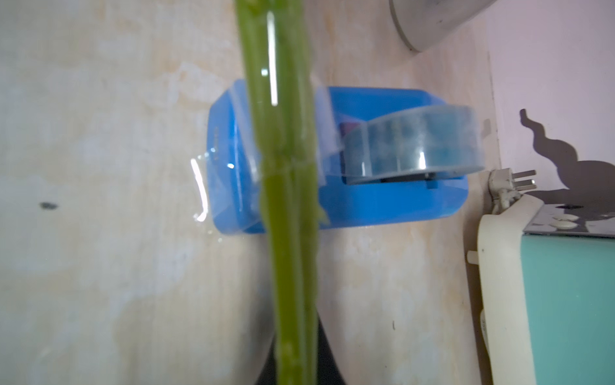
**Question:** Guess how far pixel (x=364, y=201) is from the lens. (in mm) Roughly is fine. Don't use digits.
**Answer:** Ninety millimetres

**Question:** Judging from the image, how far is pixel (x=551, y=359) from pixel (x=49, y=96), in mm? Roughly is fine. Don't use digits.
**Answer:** Three hundred twenty-seven millimetres

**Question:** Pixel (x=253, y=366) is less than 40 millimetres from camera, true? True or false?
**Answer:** False

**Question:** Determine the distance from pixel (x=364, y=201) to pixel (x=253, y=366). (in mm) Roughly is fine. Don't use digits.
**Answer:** Seventy-eight millimetres

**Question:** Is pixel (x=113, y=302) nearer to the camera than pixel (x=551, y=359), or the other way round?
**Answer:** Pixel (x=113, y=302)

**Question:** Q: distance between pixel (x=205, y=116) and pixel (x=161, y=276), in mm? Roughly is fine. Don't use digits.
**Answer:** Fifty-eight millimetres

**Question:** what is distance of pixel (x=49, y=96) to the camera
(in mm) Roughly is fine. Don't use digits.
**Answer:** Sixty-one millimetres

